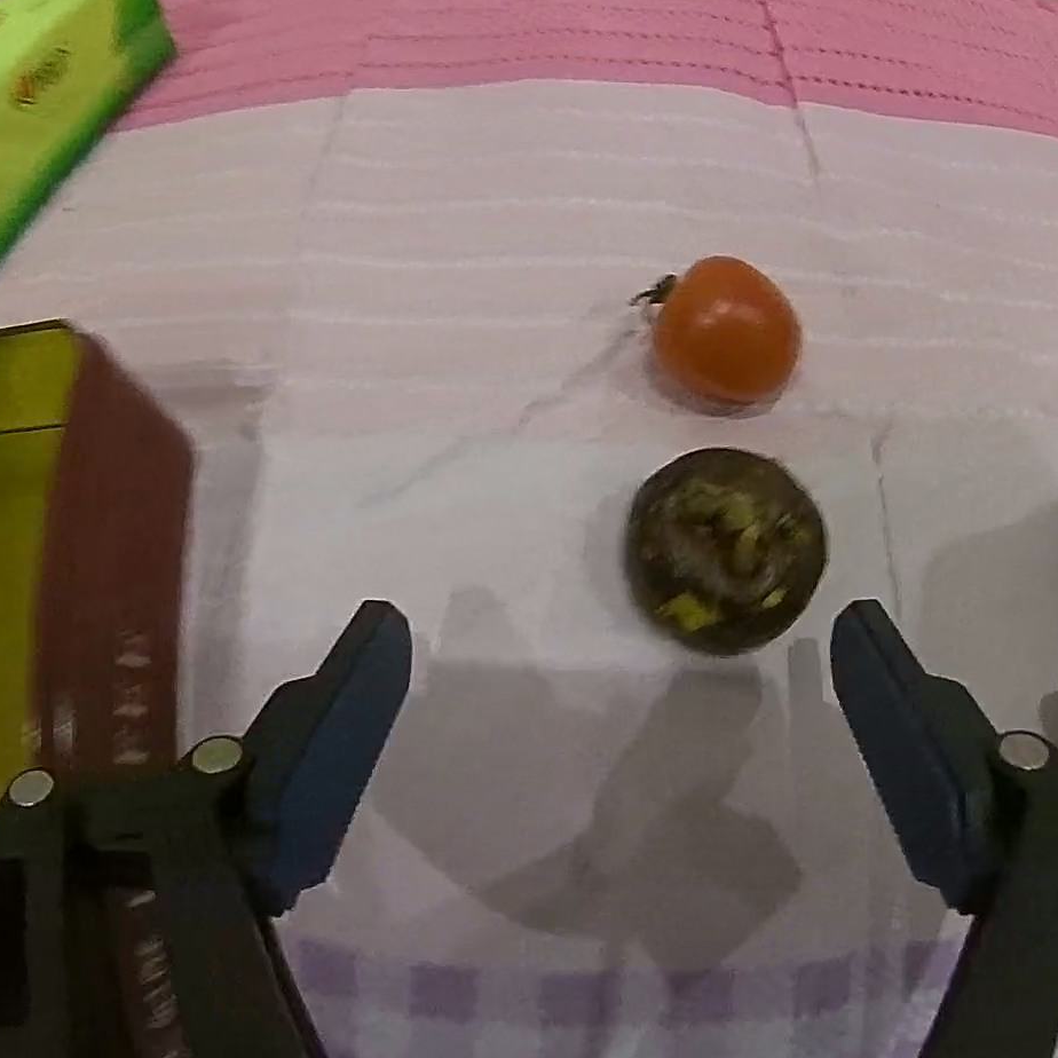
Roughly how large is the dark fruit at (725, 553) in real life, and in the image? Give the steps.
True size: about 4.2 cm
Endpoints: (725, 448), (725, 655)
Size in pixels = 655 - 448 = 207 px
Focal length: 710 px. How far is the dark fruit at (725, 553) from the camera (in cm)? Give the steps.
Depth = focal length * true size / size in pixels = 710 * 4.2 / 207 = 14.4 cm
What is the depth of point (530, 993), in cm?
10.9
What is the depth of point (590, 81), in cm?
22.3
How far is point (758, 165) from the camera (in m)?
0.209
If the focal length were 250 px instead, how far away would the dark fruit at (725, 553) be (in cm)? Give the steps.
Depth = focal length * true size / size in pixels = 250 * 4.2 / 207 = 5.1 cm
